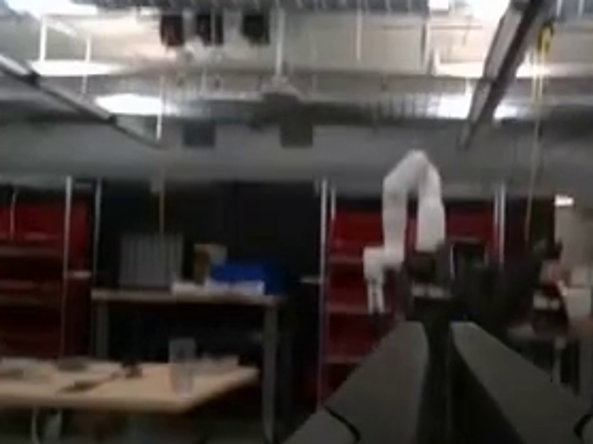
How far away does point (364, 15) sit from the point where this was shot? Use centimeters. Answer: 461
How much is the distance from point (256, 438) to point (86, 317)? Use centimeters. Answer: 150
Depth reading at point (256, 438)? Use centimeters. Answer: 466
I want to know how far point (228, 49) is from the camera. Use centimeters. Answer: 506
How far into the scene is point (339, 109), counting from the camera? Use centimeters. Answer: 532
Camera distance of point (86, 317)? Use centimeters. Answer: 508
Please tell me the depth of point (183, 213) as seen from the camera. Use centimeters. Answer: 529
